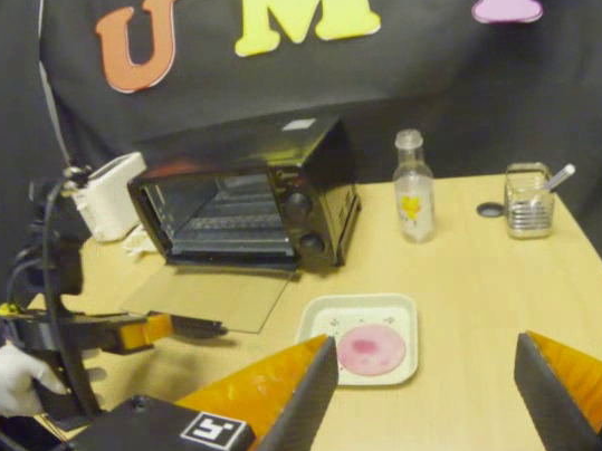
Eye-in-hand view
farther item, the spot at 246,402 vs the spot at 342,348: spot at 342,348
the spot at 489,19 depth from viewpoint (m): 0.568
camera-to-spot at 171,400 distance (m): 0.388
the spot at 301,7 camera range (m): 0.683
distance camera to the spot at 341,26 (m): 0.685
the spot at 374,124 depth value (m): 0.786
